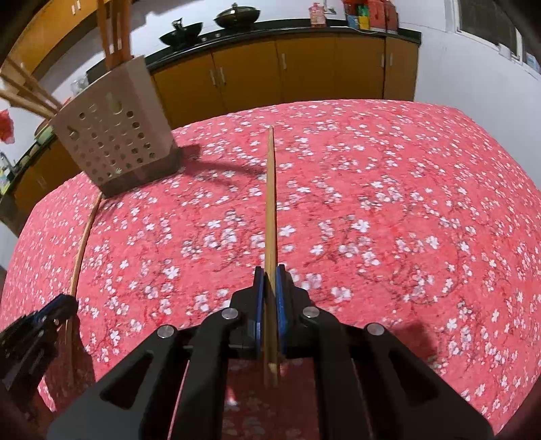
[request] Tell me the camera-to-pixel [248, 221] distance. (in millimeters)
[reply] 162 mm
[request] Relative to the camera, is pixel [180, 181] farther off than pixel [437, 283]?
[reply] yes
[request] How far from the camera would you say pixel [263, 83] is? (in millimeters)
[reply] 1097 mm
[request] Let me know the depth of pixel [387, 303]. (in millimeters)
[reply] 106 mm
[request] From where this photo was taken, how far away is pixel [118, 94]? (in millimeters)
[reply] 133 mm
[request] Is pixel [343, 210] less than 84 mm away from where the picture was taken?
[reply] no
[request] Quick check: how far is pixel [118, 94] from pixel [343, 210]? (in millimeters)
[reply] 232 mm
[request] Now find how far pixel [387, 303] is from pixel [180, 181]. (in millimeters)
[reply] 221 mm
